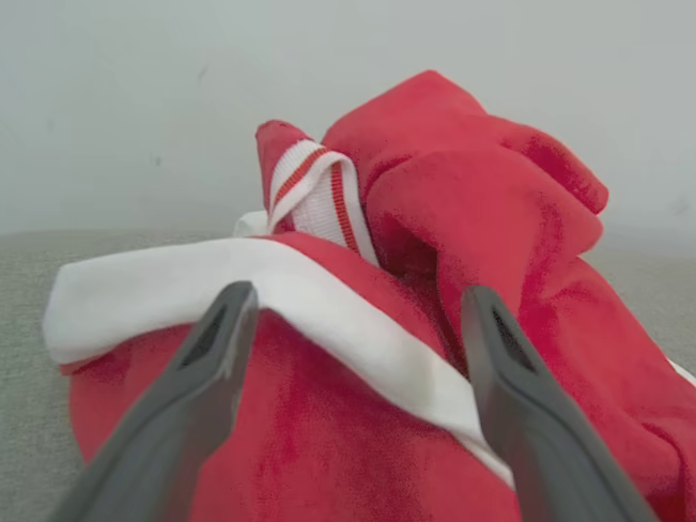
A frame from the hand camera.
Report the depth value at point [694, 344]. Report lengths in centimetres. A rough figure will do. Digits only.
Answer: 28
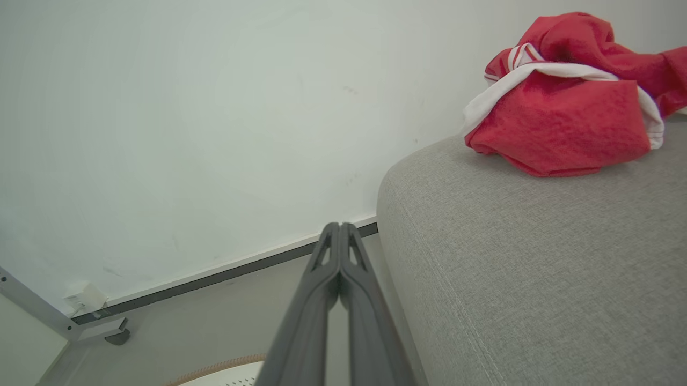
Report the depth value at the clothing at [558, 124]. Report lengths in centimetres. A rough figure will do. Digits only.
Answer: 23
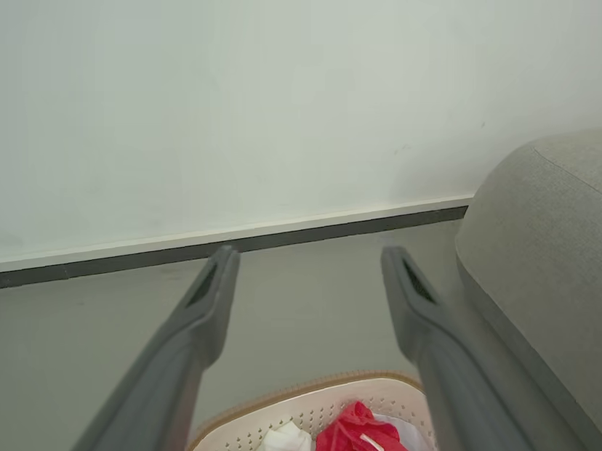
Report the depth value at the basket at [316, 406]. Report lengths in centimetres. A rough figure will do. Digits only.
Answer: 41
